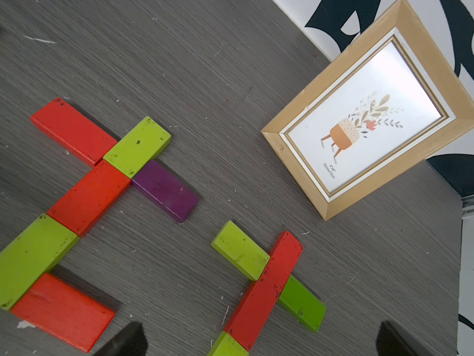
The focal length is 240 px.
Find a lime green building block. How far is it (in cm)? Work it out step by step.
Pixel: (147, 137)
Edges: (116, 168), (161, 127)
Apparent size = sqrt((161 - 116)**2 + (168 - 127)**2) = 61 px
Actual size ~ 5.7 cm
Depth = focal length * actual size / apparent size = 240 * 5.7 / 61 = 22.4 cm
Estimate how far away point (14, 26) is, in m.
0.235
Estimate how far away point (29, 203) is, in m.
0.200
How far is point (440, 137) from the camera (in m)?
0.255
